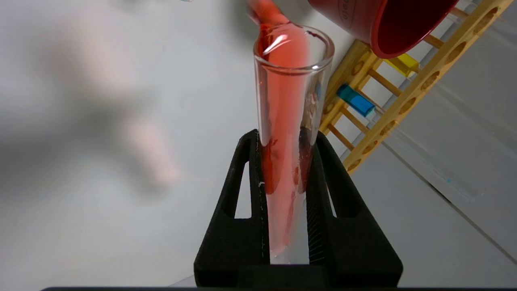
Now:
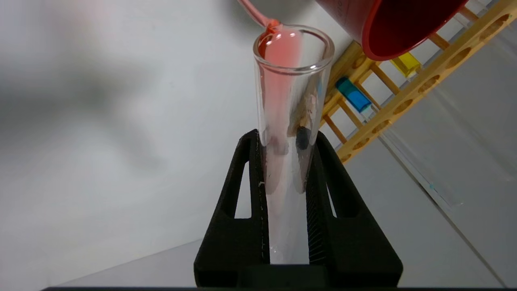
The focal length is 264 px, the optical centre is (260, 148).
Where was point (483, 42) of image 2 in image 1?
[477, 35]
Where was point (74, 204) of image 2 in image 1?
[86, 238]
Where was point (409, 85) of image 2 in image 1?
[410, 84]
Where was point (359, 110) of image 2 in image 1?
[364, 114]
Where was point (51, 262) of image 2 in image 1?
out of view
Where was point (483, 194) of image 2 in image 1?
[496, 186]
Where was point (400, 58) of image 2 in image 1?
[400, 58]
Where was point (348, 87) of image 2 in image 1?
[349, 93]
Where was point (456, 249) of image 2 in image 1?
[477, 246]
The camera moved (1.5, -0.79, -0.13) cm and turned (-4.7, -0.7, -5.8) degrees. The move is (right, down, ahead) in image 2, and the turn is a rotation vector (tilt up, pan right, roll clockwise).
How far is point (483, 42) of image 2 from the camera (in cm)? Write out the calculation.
Match in image 1: (477, 35)
Lens distortion: small
With the camera's turn undone = (477, 35) rotated by (4.7, 0.7, 5.8) degrees = (503, 31)
Parallax in x = 503 - 483 = 20 px
Pixels from centre = 503 - 260 = 243 px
Depth = (focal length · move right - pixels from centre · move ahead) / parallax = (264 · 1.5 - 243 · (-0.13)) / 20 = (396 - (-31.59)) / 20 = 427.59 / 20 = 21.4 cm
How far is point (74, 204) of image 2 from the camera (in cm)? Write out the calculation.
Match in image 1: (86, 238)
Lens distortion: small
With the camera's turn undone = (86, 238) rotated by (4.7, 0.7, 5.8) degrees = (87, 197)
Parallax in x = 87 - 74 = 13 px
Pixels from centre = 87 - 260 = -173 px
Depth = (focal length · move right - pixels from centre · move ahead) / parallax = (264 · 1.5 - (-173) · (-0.13)) / 13 = (396 - 22.49) / 13 = 373.51 / 13 = 28.7 cm
